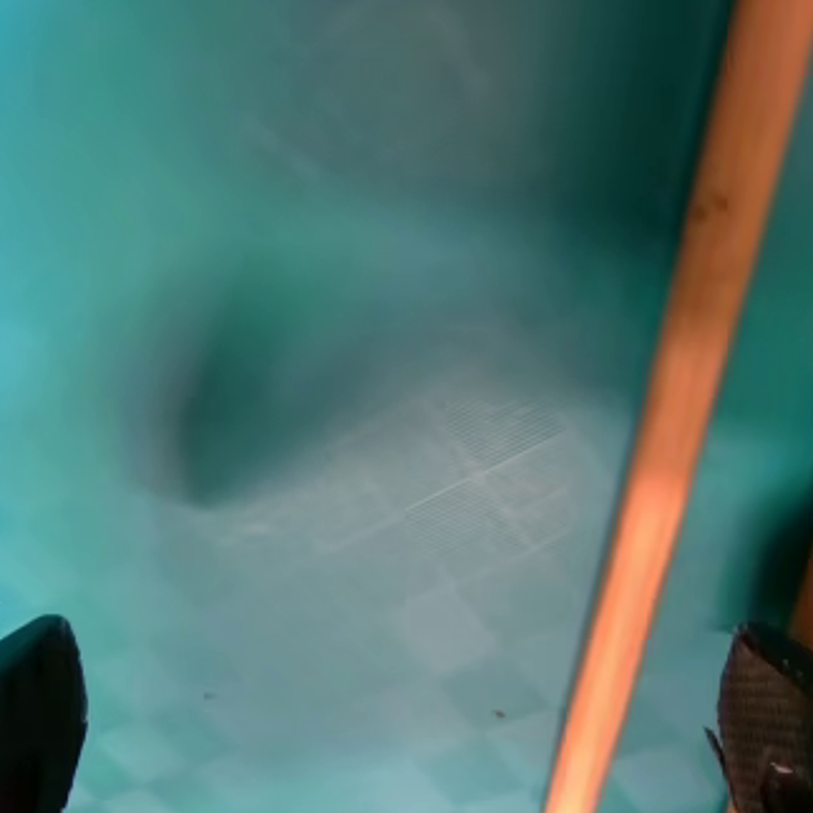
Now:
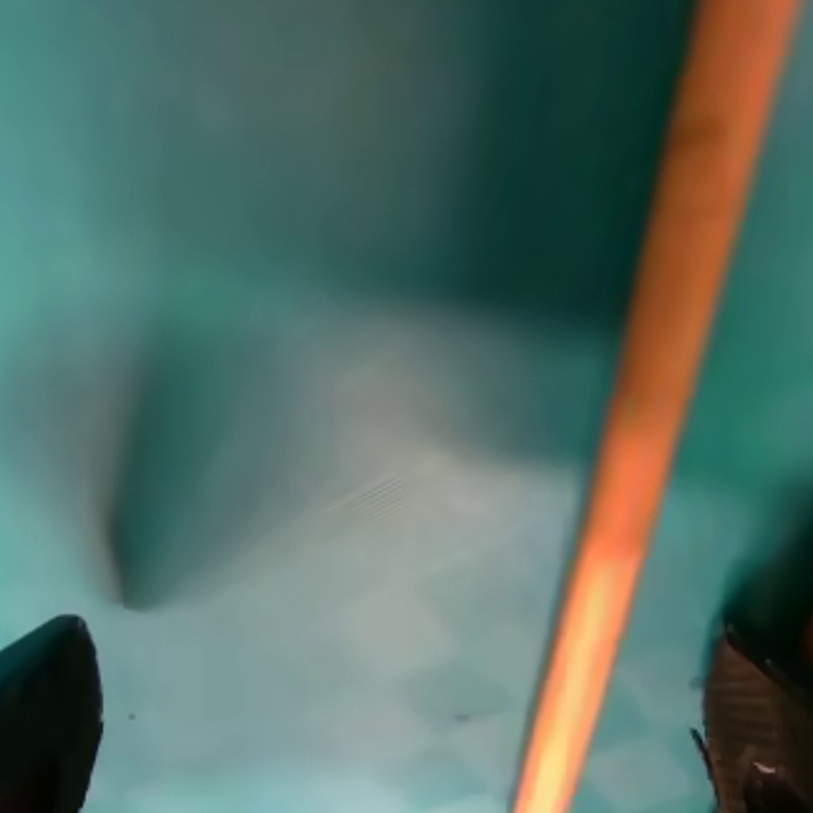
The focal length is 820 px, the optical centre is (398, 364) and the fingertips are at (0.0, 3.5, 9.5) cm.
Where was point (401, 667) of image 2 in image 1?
[446, 665]
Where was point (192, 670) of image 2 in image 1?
[257, 653]
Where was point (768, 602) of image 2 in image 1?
[772, 604]
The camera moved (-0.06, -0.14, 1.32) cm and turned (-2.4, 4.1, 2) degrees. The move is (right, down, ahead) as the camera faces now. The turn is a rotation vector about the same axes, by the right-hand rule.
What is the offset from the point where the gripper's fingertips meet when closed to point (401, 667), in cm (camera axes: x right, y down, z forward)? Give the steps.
In image 1: (446, 665)
Lens distortion: small
With the camera's turn undone = (446, 665) rotated by (2.4, -4.1, -2) degrees = (397, 625)
Shift in y = 625 - 667 = -42 px
Pixels from centre = 625 - 364 = 261 px
Depth = (focal length × move down - pixels from centre × move ahead) / shift = (820 × (-0.14) - 261 × 1.32) / (-42) = (-114.8 - 344.52) / (-42) = -459.32 / (-42) = 10.9 cm
Right of the camera = (x - centre x) × depth / focal length = (401 - 398) × 10.9 / 820 = 0.0 cm
Down from the camera = (y - centre y) × depth / focal length = (667 - 364) × 10.9 / 820 = 4.0 cm
From the fingertips = (right, down, depth) - fingertips = (0.0, 4.0, 10.9) - (0.0, 3.5, 9.5) = (0.0, 0.5, 1.4) cm
Is that point where the fingertips would close? maybe
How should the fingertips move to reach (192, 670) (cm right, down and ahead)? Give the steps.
In image 1: (257, 653)
Lens distortion: small
With the camera's turn undone = (257, 653) rotated by (2.4, -4.1, -2) degrees = (208, 625)
Shift in y = 625 - 670 = -45 px
Pixels from centre = 625 - 364 = 261 px
Depth = (focal length × move down - pixels from centre × move ahead) / shift = (820 × (-0.14) - 261 × 1.32) / (-45) = (-114.8 - 344.52) / (-45) = -459.32 / (-45) = 10.2 cm
Right of the camera = (x - centre x) × depth / focal length = (192 - 398) × 10.2 / 820 = -2.6 cm
Down from the camera = (y - centre y) × depth / focal length = (670 - 364) × 10.2 / 820 = 3.8 cm
From the fingertips = (right, down, depth) - fingertips = (-2.6, 3.8, 10.2) - (0.0, 3.5, 9.5) = (-2.6, 0.3, 0.7) cm
Is that point where the fingertips would close? maybe
